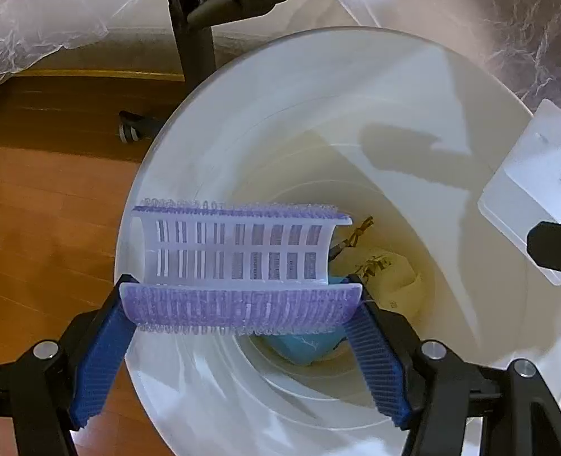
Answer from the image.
Query: Guess how far the point at <348, 293> is from the lens.
A: 68 millimetres
B: 169 millimetres
C: 107 millimetres
Result: C: 107 millimetres
Query: Give the depth of the point at <281, 254> relative to the camera.
A: 38 millimetres
B: 67 millimetres
C: 119 millimetres
Result: C: 119 millimetres
Query: Between the point at <176, 405> and the point at <478, 122>, what's the distance?
A: 240 millimetres
B: 443 millimetres
Result: A: 240 millimetres
Query: Does the point at <451, 76> appear deeper in the image than the point at <141, 115>?
A: Yes
B: No
Result: B: No
